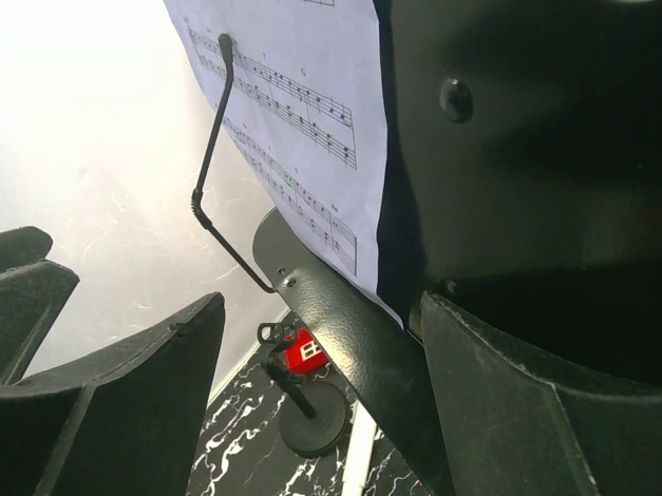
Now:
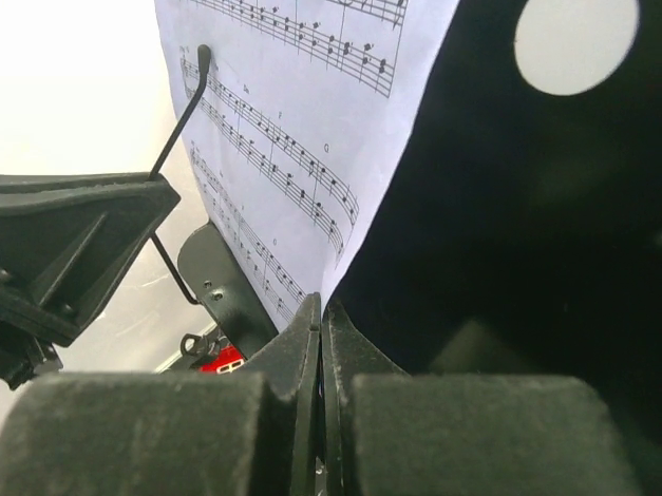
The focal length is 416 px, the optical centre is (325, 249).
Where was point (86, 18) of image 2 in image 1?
[108, 34]
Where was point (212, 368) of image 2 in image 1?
[295, 349]
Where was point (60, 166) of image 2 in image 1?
[118, 183]
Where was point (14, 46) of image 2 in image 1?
[52, 80]
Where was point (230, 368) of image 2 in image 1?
[312, 347]
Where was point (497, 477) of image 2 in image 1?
on the gripper
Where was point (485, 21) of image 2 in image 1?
out of view
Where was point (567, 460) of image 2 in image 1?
on the gripper
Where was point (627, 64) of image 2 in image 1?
out of view
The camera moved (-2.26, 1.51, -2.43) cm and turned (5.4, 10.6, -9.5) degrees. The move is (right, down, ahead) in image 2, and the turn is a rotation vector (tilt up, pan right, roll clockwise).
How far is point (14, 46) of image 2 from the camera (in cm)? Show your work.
Match in image 1: (52, 80)
Lens distortion: small
Corrected for the turn = (52, 80) rotated by (-5.4, -10.6, 9.5) degrees = (-25, 50)
Parallax in x = -25 - 14 = -39 px
Pixels from centre = -25 - 325 = -350 px
Depth = (focal length * move right - pixels from centre * move ahead) / parallax = (416 * (-2.26) - (-350) * (-2.43)) / (-39) = (-940.16 - 850.5) / (-39) = -1790.66 / (-39) = 45.9 cm
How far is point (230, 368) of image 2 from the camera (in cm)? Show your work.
Match in image 1: (312, 347)
Lens distortion: small
Corrected for the turn = (312, 347) rotated by (-5.4, -10.6, 9.5) degrees = (212, 382)
Parallax in x = 212 - 230 = -18 px
Pixels from centre = 212 - 325 = -113 px
Depth = (focal length * move right - pixels from centre * move ahead) / parallax = (416 * (-2.26) - (-113) * (-2.43)) / (-18) = (-940.16 - 274.59) / (-18) = -1214.75 / (-18) = 67.5 cm
